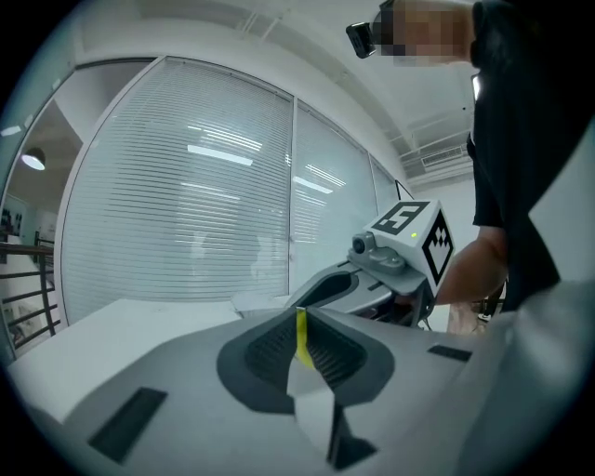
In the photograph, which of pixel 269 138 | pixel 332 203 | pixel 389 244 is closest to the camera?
pixel 389 244

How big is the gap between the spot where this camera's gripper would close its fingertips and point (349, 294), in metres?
0.043

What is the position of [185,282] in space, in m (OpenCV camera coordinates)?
(-0.428, 0.164, 0.434)

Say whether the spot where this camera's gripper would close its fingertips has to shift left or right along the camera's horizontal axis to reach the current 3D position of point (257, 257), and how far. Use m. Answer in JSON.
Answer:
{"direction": "left", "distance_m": 0.191}

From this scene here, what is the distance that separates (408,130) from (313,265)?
11.251 feet

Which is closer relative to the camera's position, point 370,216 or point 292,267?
point 292,267

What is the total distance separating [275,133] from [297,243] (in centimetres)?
66.8

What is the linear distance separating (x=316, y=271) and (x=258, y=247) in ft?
1.192

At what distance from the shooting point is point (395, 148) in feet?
8.156

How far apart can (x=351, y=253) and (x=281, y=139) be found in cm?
84.7

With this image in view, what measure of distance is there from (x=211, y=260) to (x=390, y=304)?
1.912 feet

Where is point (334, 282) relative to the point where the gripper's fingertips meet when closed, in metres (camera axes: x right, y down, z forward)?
(0.035, 0.000, 0.055)

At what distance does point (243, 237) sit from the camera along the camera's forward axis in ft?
1.917

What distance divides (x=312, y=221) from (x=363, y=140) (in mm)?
1536

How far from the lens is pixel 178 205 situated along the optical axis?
438 mm

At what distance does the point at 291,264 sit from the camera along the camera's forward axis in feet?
2.304

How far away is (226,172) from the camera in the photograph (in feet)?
1.816

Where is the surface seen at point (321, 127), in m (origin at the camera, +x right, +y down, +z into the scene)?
(0.184, -0.911, 0.965)

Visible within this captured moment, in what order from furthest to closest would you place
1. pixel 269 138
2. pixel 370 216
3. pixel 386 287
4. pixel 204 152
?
pixel 370 216
pixel 269 138
pixel 204 152
pixel 386 287

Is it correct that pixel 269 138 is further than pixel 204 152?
Yes

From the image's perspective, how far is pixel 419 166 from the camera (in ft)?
8.725

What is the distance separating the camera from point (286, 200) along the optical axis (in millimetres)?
723

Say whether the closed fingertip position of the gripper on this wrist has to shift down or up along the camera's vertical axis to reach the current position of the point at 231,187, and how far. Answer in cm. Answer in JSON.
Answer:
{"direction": "up", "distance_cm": 28.2}

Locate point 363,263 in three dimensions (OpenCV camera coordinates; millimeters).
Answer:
(77, 30, 159)

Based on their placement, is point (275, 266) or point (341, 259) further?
point (341, 259)

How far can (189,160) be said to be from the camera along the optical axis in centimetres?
45.7

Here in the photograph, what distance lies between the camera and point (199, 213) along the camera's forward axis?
0.485 metres
